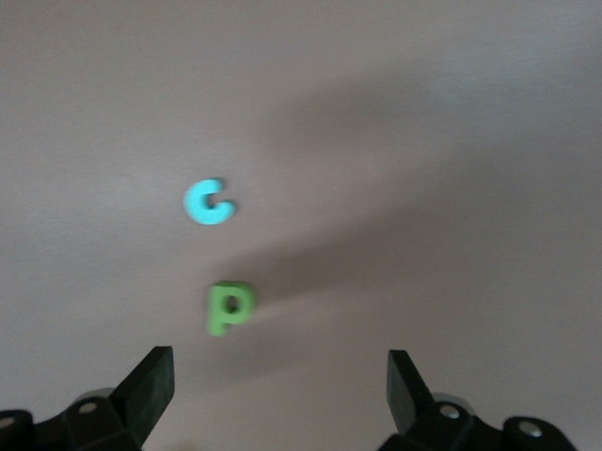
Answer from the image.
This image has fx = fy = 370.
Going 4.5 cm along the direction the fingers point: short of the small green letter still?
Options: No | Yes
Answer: Yes
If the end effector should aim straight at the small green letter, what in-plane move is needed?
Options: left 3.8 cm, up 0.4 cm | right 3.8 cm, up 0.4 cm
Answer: left 3.8 cm, up 0.4 cm
